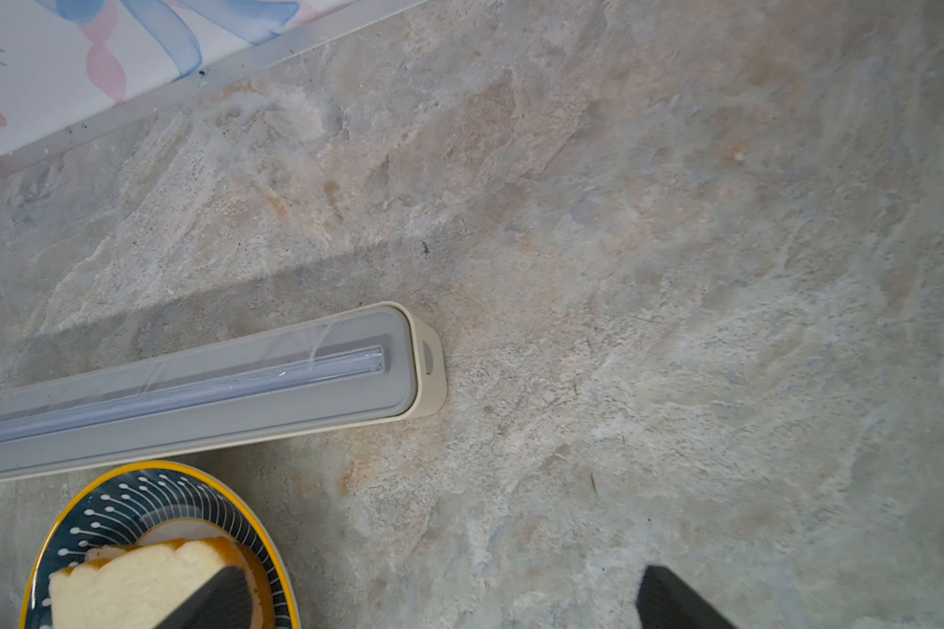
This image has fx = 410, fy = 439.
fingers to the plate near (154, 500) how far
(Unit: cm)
~27.1 cm
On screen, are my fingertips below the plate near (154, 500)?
yes
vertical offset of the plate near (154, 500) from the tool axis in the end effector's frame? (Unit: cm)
down 11.6 cm
